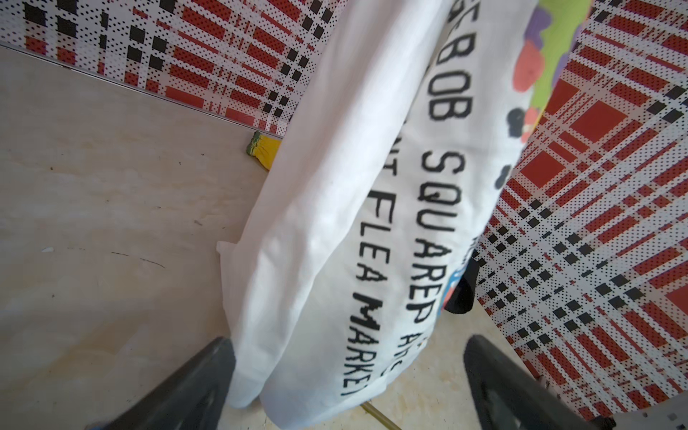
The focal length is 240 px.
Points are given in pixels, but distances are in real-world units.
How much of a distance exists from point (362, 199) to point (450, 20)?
8.2cm

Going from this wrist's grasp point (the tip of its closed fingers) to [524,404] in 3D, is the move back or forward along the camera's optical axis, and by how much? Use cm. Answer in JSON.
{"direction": "back", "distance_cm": 3.0}

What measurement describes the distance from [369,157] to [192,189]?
0.34 metres

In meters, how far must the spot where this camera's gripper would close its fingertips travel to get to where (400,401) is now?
0.30

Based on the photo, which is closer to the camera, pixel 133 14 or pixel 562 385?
pixel 133 14

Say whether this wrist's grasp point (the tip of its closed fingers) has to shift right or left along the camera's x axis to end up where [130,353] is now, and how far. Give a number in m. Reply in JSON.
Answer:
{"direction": "left", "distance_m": 0.182}

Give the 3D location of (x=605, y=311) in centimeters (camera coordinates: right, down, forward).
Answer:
(57.8, 20.9, 54.6)

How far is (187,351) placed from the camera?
8.87 inches

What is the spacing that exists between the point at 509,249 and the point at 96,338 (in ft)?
2.67

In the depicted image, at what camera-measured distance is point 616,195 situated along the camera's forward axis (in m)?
0.54

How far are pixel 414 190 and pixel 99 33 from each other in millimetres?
583

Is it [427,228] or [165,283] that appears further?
[165,283]

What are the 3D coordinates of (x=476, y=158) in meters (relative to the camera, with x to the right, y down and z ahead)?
(0.055, -0.022, 0.104)

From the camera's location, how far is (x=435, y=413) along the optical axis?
0.34m

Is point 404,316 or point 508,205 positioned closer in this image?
point 404,316

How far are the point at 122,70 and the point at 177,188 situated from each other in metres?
0.29

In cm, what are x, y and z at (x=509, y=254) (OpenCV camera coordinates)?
(44.9, 11.0, 68.0)

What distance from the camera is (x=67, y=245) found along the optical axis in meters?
0.23

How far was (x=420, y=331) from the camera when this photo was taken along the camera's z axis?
130mm

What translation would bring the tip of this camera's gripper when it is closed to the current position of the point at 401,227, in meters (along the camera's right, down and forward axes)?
(0.027, -0.044, 0.025)

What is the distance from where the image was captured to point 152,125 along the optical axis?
38.6cm

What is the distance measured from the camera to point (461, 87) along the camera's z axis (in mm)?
102

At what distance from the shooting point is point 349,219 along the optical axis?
0.409ft

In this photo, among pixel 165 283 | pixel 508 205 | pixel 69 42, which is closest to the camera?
pixel 165 283

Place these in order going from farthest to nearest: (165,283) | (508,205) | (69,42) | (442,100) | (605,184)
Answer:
(508,205)
(605,184)
(69,42)
(165,283)
(442,100)

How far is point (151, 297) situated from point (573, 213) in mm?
826

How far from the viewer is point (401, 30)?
10.3 centimetres
